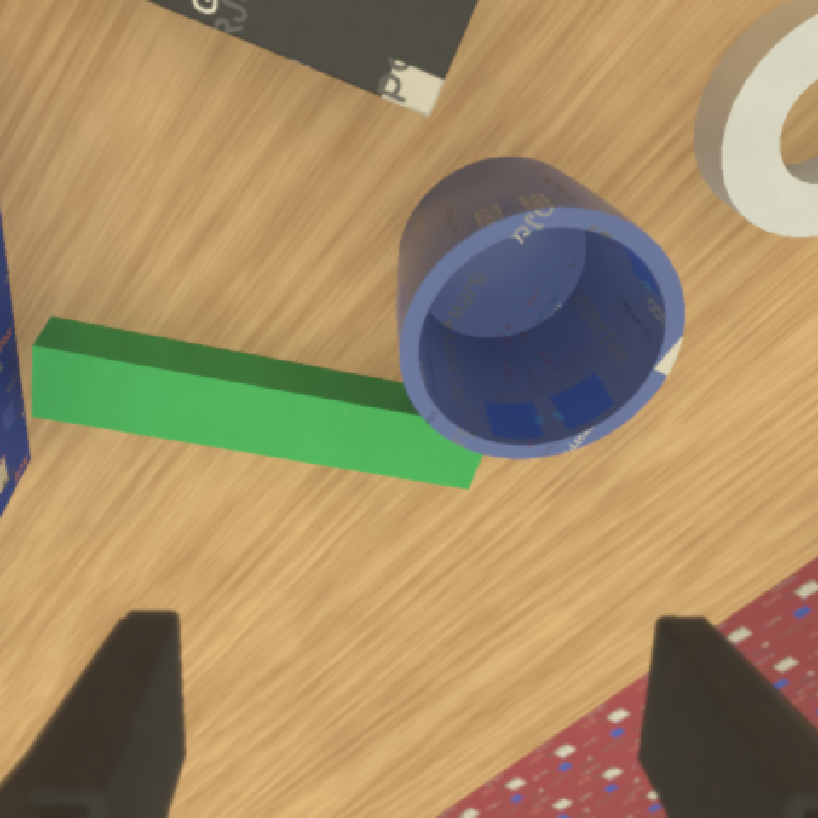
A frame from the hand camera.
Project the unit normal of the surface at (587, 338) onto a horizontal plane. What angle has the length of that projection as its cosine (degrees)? 5
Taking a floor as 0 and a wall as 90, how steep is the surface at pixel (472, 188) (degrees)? 85
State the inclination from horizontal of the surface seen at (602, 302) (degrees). 85
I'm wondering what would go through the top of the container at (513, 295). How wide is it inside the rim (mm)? 64
